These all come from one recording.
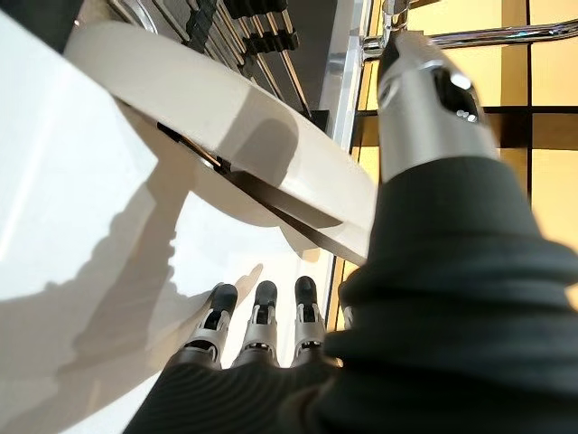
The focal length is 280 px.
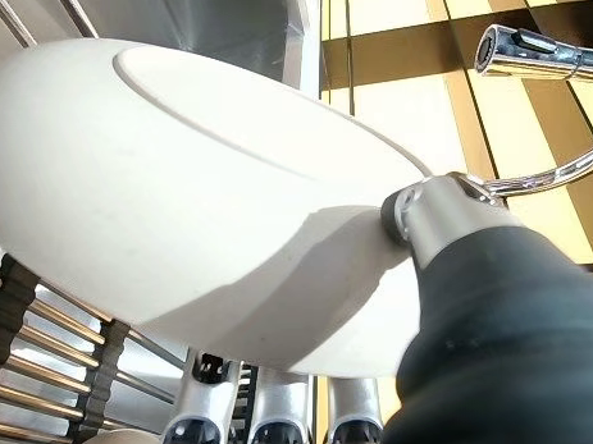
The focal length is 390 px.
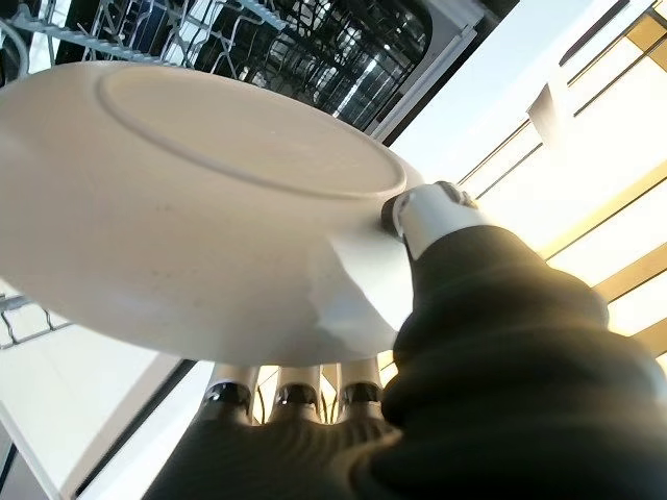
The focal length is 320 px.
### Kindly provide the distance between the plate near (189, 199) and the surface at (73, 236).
2.7 centimetres

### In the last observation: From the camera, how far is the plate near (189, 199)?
8.1 centimetres

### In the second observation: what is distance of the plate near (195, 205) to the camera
9.3 centimetres

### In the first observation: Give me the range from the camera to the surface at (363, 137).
49.6 centimetres

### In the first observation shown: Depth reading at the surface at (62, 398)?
7.9 centimetres

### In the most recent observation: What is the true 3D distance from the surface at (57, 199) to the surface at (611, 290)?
92.6 centimetres

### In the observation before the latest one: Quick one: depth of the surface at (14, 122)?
9.9 centimetres

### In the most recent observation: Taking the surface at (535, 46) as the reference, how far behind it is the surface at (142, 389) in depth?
27.0 centimetres

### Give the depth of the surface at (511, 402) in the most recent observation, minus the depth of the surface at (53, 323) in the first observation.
-3.3 centimetres

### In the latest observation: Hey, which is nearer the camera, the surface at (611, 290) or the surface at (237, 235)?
the surface at (237, 235)

